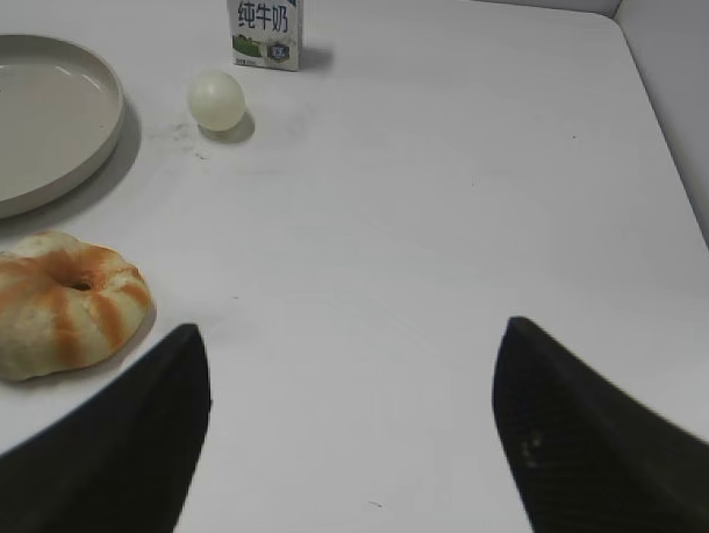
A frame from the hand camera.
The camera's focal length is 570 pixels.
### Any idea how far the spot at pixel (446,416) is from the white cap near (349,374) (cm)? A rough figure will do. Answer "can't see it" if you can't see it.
can't see it

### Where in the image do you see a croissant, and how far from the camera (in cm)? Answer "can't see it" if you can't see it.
(58,301), 34cm

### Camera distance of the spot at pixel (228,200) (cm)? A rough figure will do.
45cm

